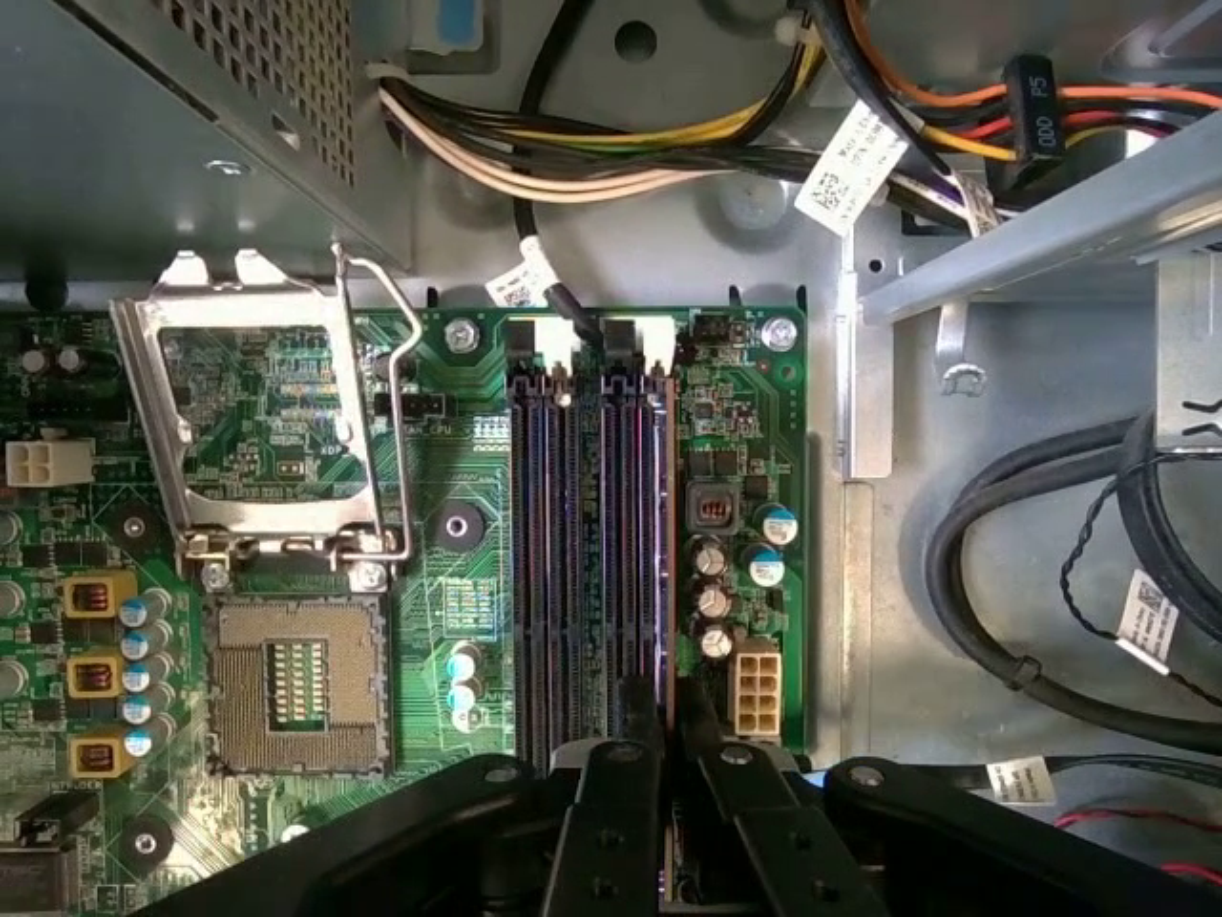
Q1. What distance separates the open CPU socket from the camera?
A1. 17.5 centimetres

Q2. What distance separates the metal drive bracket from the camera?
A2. 9.7 centimetres

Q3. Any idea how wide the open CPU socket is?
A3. 4.1 centimetres

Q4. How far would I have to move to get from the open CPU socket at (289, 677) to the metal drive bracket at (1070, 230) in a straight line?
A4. 17.5 centimetres

